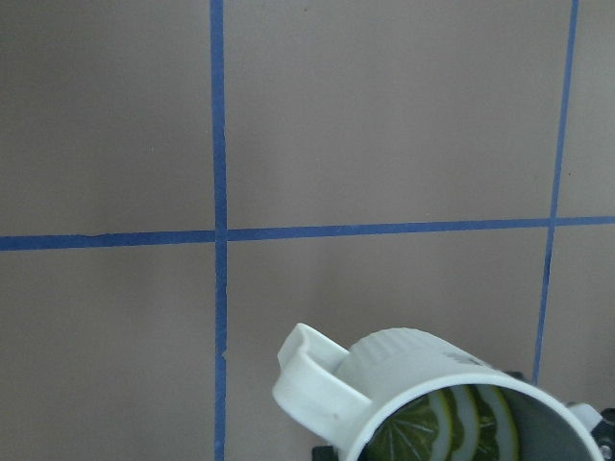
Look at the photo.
[request] How far is the surface at [165, 330] from where the picture was taken?
Options: 0.77 m | 0.36 m
[reply] 0.36 m
[request] Which of the surface at [129, 210] and the surface at [301, 223] is at the front, depth-wise?
Options: the surface at [301, 223] | the surface at [129, 210]
[reply] the surface at [129, 210]
[request] Which object has the greater depth, the surface at [590, 156] or the surface at [351, 332]?
Options: the surface at [351, 332] | the surface at [590, 156]
[reply] the surface at [590, 156]
